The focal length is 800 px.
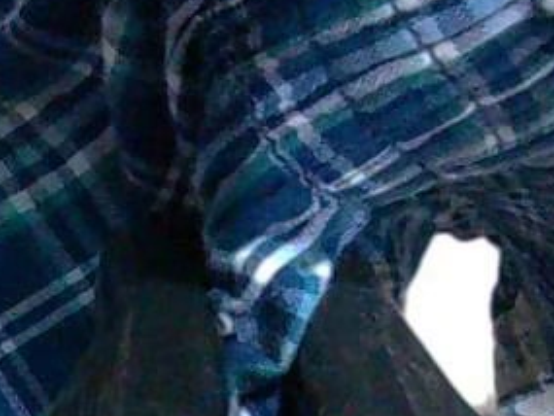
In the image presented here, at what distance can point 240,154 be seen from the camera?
6.9cm

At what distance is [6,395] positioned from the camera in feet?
0.35

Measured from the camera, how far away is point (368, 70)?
6.8cm

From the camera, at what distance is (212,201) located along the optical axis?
0.07 metres

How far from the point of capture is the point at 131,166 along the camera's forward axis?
0.299 ft

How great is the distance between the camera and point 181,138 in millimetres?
79

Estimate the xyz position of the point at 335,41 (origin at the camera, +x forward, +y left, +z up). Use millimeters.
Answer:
(67, -5, 14)

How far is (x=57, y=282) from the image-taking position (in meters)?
0.11

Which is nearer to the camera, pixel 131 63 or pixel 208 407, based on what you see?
pixel 208 407

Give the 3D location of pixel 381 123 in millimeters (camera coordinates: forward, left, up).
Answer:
(70, -9, 7)

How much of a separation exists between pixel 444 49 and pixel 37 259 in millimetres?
68

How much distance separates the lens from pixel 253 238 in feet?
0.22

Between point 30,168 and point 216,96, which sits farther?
point 30,168

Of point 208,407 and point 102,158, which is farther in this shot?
point 102,158

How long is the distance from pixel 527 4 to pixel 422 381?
30 mm

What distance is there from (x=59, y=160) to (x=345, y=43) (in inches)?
2.23

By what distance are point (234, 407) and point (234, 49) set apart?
0.03 m
